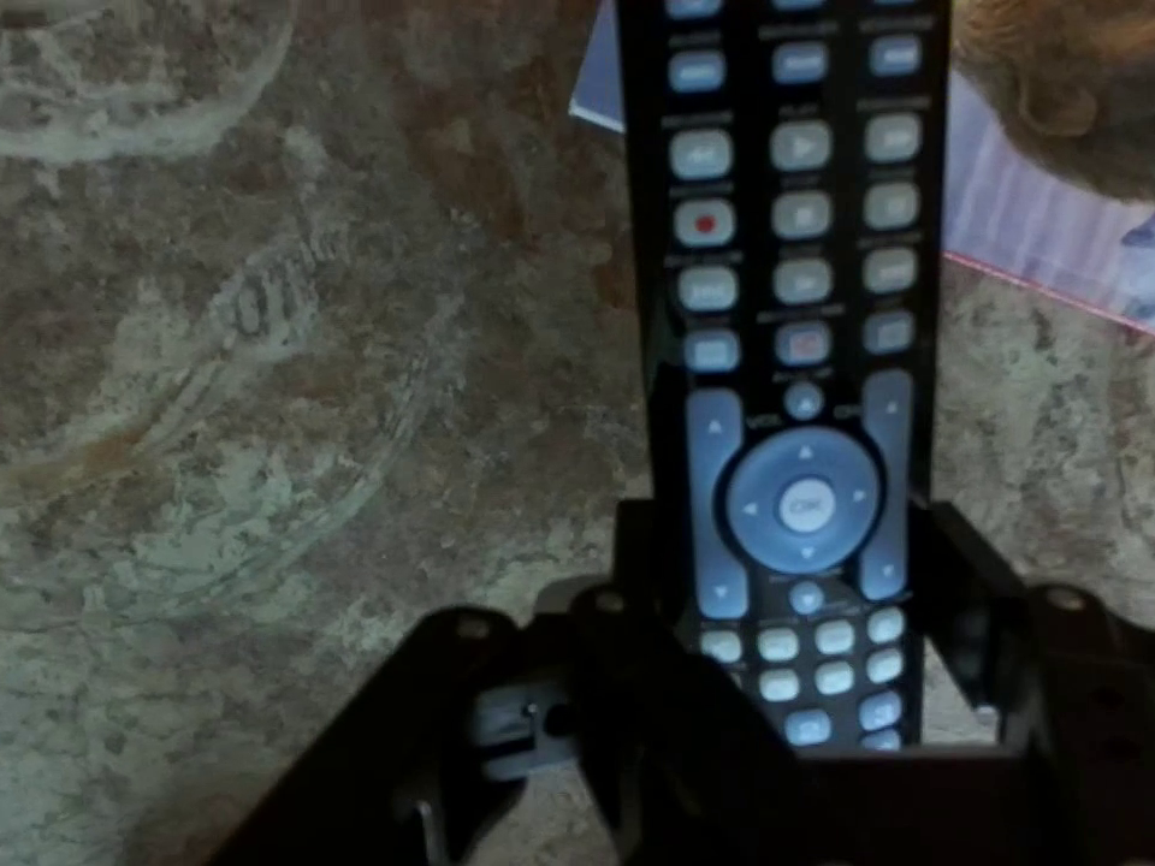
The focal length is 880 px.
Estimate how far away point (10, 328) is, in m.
0.197
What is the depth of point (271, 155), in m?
0.189
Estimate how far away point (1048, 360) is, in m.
0.210
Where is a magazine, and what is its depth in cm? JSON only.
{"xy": [1113, 256], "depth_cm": 20.0}
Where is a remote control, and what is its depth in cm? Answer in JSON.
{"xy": [782, 88], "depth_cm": 12.6}
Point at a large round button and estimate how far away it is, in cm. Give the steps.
Pixel: (803, 491)
Opposite edges: (748, 554), (858, 443)
Apparent size = sqrt((858 - 748)^2 + (554 - 443)^2) = 156 px
Actual size ≈ 2.6 cm
Distance from the camera = focal length * actual size / apparent size = 880 * 2.6 / 156 = 14.7 cm
